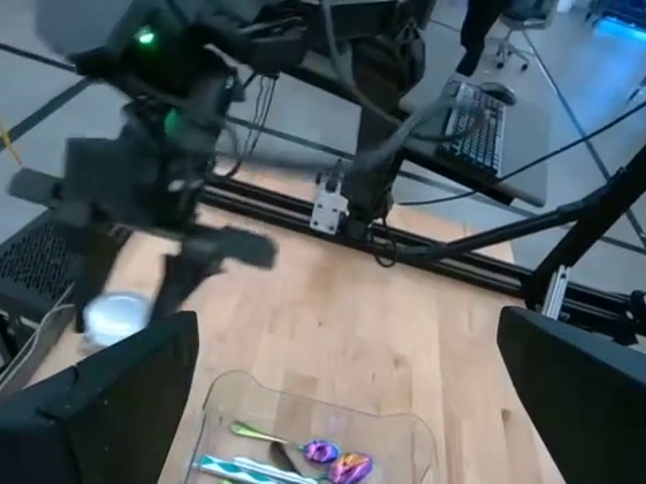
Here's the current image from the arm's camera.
(1) Less than 9 feet from the camera: is that where point (497, 70) is?
Solution: No
(2) Estimate the camera's range to point (310, 375). Use feet.
Solution: 2.0 feet
(3) Please identify which of point (643, 238) and point (170, 105) is nearest the camera.
Solution: Point (170, 105)
